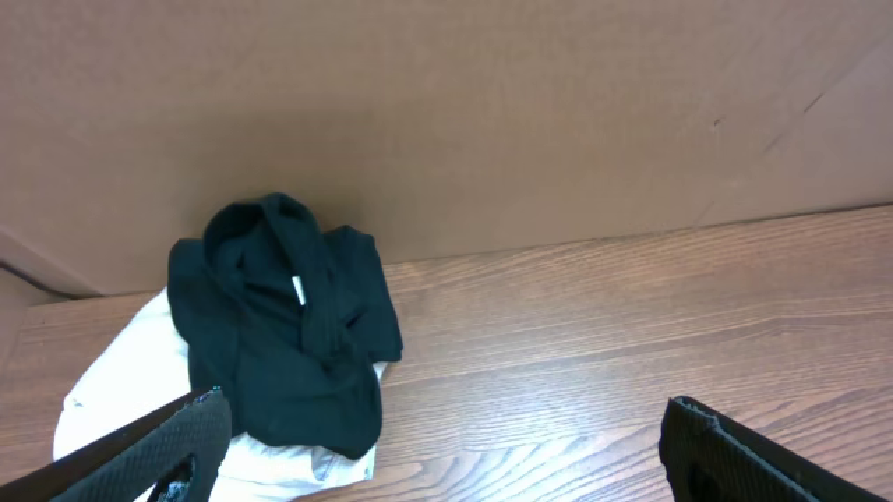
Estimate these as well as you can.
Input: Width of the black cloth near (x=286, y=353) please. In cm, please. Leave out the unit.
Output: 19.5
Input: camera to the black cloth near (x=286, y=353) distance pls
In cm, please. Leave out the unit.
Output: 39.4
